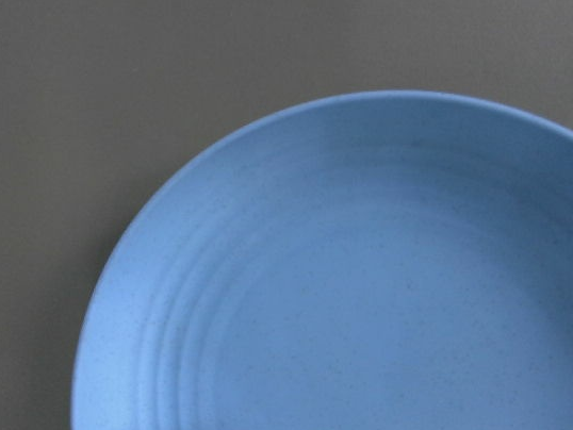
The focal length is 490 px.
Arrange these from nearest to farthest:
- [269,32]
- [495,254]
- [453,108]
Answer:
[453,108] < [495,254] < [269,32]

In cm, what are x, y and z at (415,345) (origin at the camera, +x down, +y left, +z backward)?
(4.8, -4.7, -18.2)

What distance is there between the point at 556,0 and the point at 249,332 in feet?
0.550

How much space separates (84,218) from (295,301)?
0.327ft

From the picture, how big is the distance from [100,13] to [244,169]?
10.6cm

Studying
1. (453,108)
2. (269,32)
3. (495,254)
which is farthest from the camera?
(269,32)

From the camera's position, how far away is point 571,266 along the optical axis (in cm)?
16.7

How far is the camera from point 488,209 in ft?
0.572

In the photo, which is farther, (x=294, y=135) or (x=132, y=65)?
(x=132, y=65)

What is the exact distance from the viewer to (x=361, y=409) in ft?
0.608

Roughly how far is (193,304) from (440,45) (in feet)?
0.450

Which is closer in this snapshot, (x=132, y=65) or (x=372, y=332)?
(x=372, y=332)

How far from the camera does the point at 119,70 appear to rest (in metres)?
0.213

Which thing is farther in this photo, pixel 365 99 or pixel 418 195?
pixel 418 195

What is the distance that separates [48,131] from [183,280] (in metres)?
0.096

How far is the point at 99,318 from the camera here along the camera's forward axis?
7.26 inches

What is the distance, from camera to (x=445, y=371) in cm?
17.9

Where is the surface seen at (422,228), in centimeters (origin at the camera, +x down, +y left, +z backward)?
(0.5, -5.0, -18.2)

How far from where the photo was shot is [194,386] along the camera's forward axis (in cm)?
19.5

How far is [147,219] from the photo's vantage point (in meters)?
0.180

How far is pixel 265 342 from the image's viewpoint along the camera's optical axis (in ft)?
0.636

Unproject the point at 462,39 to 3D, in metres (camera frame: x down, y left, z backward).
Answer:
(-0.065, -0.066, -0.182)

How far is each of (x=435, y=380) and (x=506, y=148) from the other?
0.086 meters
